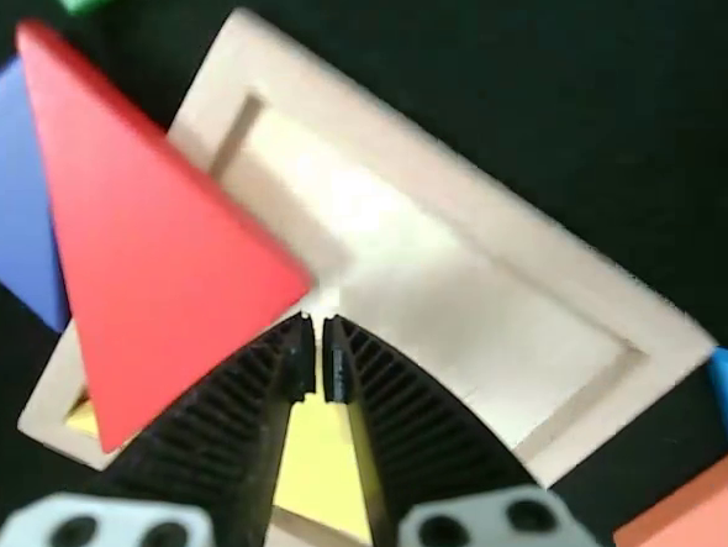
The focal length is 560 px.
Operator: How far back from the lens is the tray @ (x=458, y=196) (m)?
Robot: The tray @ (x=458, y=196) sits about 0.116 metres away.
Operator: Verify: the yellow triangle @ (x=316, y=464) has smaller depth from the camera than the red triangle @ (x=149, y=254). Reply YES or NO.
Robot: NO
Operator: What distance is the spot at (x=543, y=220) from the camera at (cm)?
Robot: The depth is 12.1 centimetres.
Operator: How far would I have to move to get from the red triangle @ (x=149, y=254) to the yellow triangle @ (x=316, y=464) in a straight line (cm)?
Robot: Roughly 7.8 centimetres.
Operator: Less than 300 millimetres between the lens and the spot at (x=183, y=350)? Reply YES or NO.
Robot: YES
